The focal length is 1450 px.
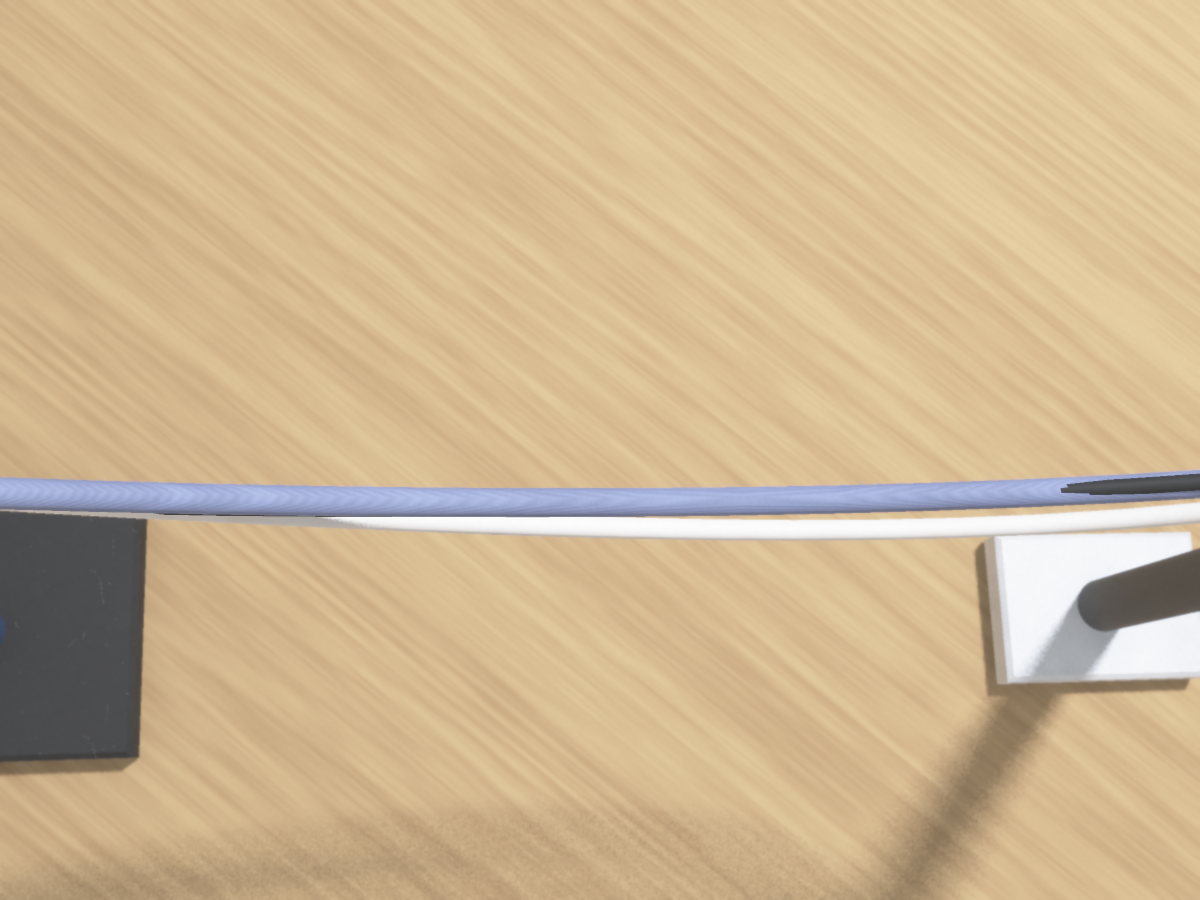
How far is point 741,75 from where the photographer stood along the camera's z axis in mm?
602

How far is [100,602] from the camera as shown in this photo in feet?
1.695

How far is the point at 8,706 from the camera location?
1.660 ft

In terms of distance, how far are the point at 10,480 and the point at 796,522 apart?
0.175m

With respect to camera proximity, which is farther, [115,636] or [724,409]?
[724,409]

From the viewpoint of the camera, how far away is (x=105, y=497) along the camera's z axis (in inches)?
10.92

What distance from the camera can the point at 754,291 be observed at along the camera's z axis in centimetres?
58.2

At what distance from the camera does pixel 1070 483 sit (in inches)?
12.10

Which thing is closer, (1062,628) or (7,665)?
(7,665)

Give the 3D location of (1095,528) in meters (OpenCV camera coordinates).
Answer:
(0.119, 0.019, 0.349)

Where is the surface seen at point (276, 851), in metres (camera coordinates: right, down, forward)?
(-0.115, 0.143, 0.518)

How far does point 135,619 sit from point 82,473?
0.063 meters

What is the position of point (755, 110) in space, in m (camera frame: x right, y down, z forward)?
(0.064, -0.140, 0.599)

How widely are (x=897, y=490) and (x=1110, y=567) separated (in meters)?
0.283

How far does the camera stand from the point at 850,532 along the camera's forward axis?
0.349m

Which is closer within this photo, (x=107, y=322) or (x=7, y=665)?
(x=7, y=665)

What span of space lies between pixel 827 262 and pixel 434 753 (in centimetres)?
24.8

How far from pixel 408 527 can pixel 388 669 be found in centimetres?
23.3

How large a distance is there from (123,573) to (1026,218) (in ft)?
1.254

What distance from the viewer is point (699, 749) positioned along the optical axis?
1.773 ft

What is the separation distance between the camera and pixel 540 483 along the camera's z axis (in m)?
0.557
